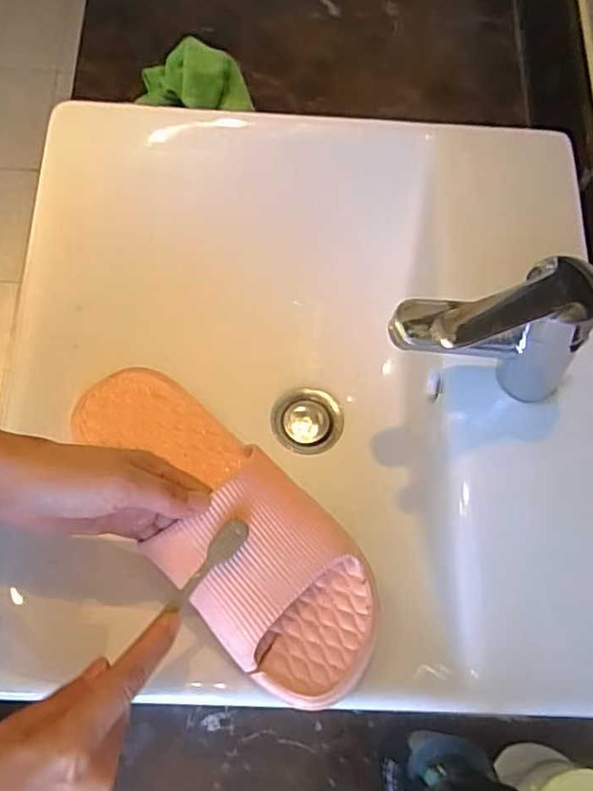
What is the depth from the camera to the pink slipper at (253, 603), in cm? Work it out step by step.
Edges: (108, 376), (358, 682)
Physical size parallel to the image plane ≈ 24.7 cm
Size in the image = sqrt((358 - 108)^2 + (682 - 376)^2) = 395 px
Focal length ≈ 630 px
Depth = focal length * physical size / size in the image = 630 * 24.7 / 395 = 39.4 cm
